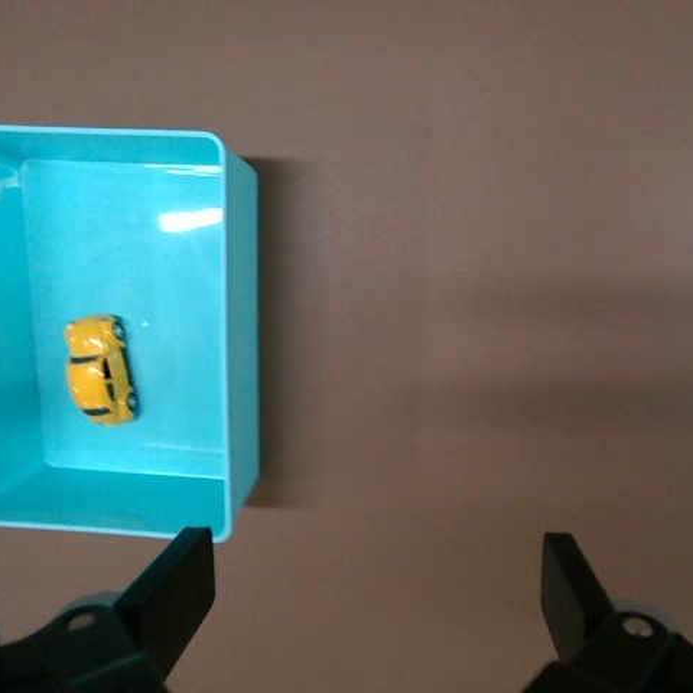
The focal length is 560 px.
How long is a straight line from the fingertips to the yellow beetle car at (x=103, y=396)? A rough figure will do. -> About 44 cm
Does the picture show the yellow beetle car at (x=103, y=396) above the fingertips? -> Yes
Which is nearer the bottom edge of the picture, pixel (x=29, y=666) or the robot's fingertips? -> Pixel (x=29, y=666)
